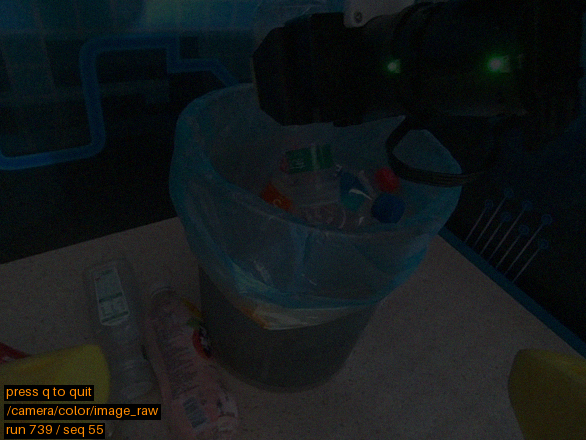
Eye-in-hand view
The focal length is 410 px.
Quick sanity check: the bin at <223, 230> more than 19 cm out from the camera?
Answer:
Yes
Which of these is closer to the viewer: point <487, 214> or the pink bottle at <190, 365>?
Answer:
The pink bottle at <190, 365>
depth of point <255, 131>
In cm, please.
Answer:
Around 48.1 cm
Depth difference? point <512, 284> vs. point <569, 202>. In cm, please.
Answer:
Around 10.6 cm
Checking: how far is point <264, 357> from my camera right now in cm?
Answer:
Around 43.3 cm
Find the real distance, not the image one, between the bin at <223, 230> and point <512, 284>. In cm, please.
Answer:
Around 60.8 cm
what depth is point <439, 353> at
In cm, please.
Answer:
Around 56.3 cm
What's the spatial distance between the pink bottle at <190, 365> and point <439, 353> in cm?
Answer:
Around 34.3 cm
